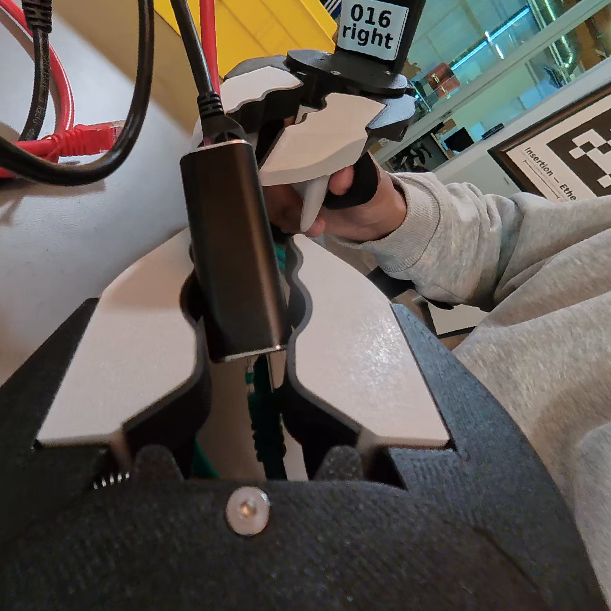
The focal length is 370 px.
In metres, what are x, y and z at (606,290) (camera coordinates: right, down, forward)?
(0.222, -0.016, 0.313)

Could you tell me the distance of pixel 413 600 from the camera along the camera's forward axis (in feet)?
0.161

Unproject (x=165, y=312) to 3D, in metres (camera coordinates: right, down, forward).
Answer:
(-0.035, 0.001, 0.086)

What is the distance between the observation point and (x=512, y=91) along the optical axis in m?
3.822

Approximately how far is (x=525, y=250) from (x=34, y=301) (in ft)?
1.272

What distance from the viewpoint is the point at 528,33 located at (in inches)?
181.82

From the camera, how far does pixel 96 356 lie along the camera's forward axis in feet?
0.243

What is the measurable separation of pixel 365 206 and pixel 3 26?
0.234 meters

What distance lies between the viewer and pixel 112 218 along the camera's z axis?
0.534ft

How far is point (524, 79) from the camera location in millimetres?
3752

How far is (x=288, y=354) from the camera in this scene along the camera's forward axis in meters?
0.081

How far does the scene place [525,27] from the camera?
4644mm

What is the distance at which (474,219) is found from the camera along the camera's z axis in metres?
0.351

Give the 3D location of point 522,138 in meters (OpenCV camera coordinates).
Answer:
(0.446, -0.360, 0.805)

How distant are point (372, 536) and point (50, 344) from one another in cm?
7.1

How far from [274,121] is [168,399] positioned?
0.572 feet

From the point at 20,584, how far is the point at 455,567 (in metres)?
0.052
